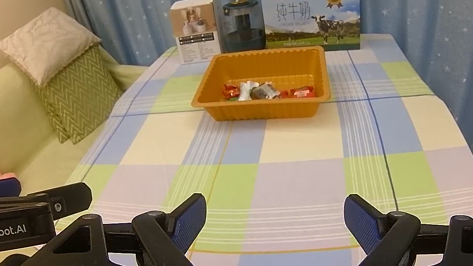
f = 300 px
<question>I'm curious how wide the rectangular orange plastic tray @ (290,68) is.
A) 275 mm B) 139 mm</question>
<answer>A)</answer>
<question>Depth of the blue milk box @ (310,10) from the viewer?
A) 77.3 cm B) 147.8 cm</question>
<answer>A)</answer>
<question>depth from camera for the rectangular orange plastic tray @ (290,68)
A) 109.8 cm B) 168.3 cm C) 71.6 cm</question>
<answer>C)</answer>
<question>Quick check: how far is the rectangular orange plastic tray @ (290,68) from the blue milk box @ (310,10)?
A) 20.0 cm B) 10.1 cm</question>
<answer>A)</answer>
